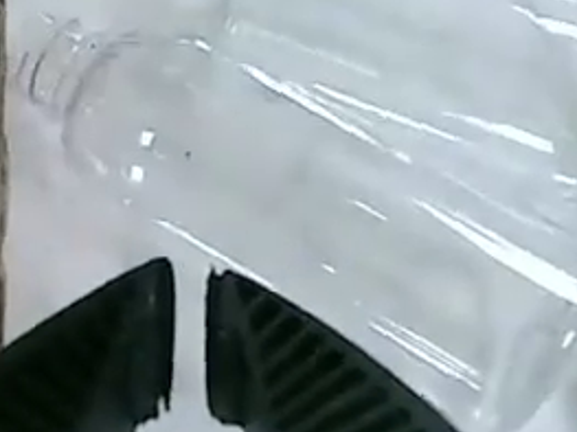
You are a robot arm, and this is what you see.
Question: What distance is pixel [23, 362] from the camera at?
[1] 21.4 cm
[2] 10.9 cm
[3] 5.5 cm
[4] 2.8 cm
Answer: [2]

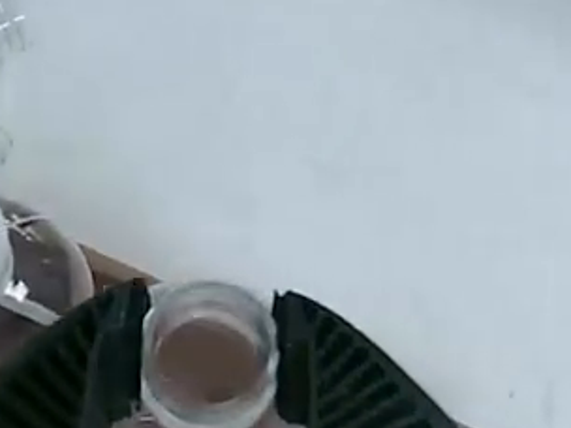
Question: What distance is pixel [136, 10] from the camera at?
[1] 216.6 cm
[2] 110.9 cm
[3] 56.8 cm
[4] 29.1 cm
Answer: [4]

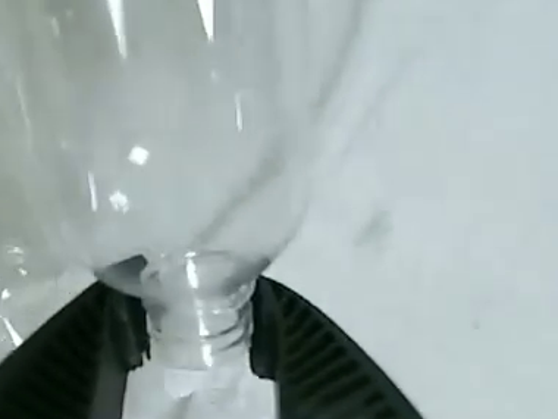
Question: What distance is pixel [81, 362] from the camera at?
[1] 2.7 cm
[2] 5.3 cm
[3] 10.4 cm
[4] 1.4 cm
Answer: [3]

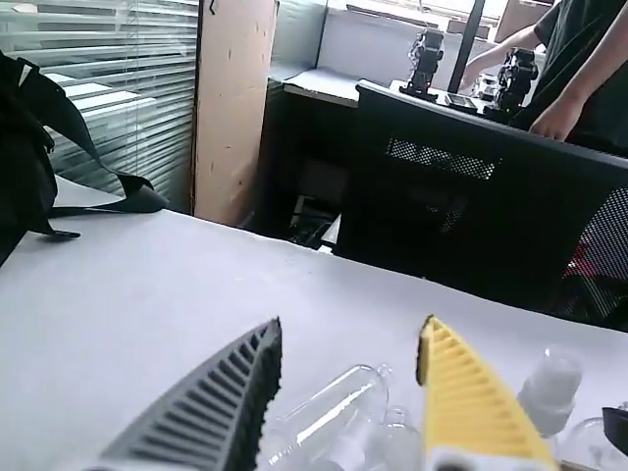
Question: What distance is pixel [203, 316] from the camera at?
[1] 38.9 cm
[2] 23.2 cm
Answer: [1]

